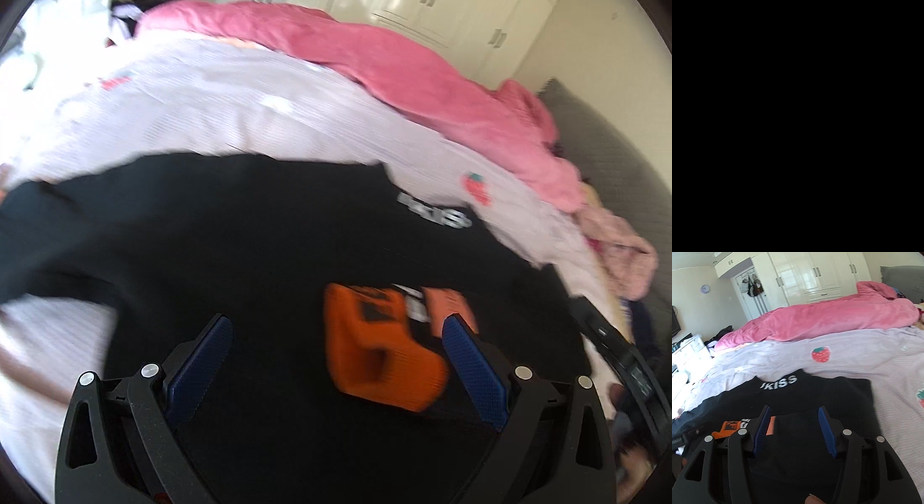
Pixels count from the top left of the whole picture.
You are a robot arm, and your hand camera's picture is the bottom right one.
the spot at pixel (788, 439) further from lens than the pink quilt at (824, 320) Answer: No.
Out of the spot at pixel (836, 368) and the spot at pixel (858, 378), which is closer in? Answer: spot at pixel (858, 378)
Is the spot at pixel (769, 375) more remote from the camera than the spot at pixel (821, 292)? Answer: No.
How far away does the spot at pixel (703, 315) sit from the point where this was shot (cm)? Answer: 153.7
